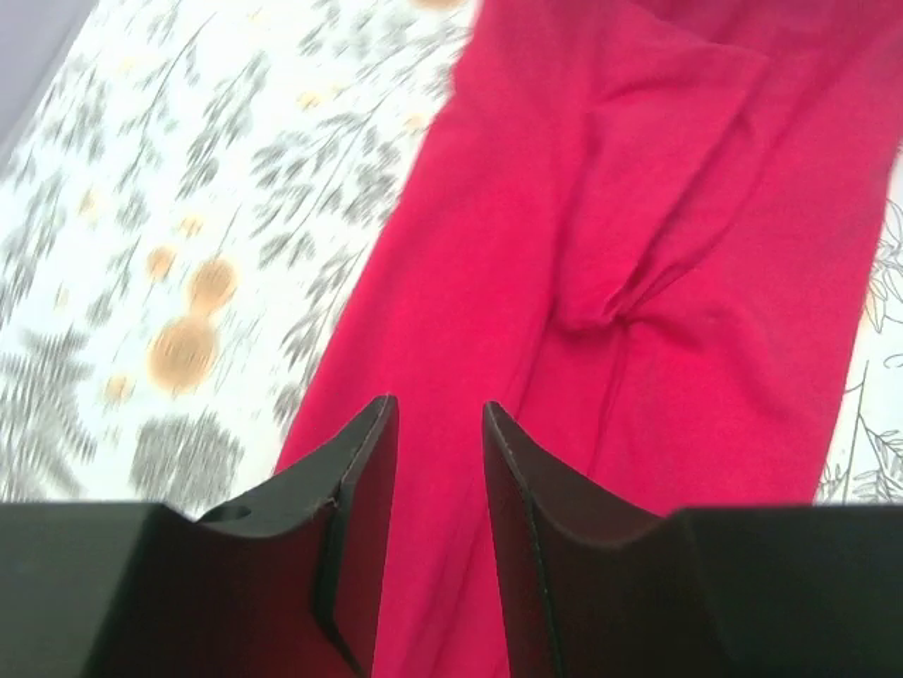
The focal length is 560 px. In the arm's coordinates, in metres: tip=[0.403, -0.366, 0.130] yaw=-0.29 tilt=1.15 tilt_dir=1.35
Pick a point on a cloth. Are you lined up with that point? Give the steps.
Cloth: pixel (590, 262)
Spot straight below the gripper: (478, 447)
Error right in the image ≈ 0.053 m
Error up in the image ≈ 0.077 m
Image right, in the arm's axes = (cos(yaw), sin(yaw)) = (cos(-0.29), sin(-0.29)) = (0.958, -0.286)
Image up, in the arm's axes = (-sin(yaw), cos(yaw)) = (0.286, 0.958)
Move = error right * image right + error up * image up = 0.053 * (0.958, -0.286) + 0.077 * (0.286, 0.958) = (0.073, 0.059) m
Goal = tip + move = (0.403, -0.366) + (0.073, 0.059) = (0.476, -0.307) m
Distance to move = sqrt(0.073^2 + 0.059^2) = 0.094 m
Lined up (within 0.02 m)? 0.094 >= 0.02, so no
